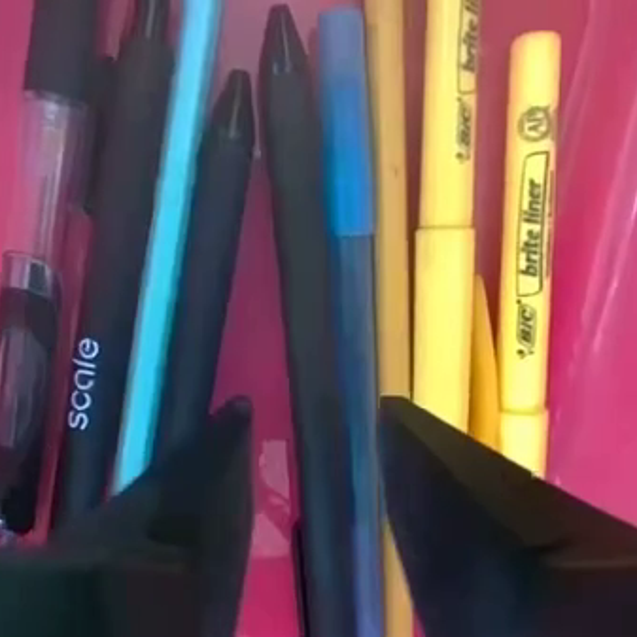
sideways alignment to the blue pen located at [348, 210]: 0.007 metres to the right
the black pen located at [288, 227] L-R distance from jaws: 0.004 metres to the left
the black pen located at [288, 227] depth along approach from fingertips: 0.020 metres
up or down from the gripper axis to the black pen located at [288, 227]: up
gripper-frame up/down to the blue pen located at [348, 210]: 0.038 metres up
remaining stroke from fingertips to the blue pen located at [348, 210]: 0.021 metres
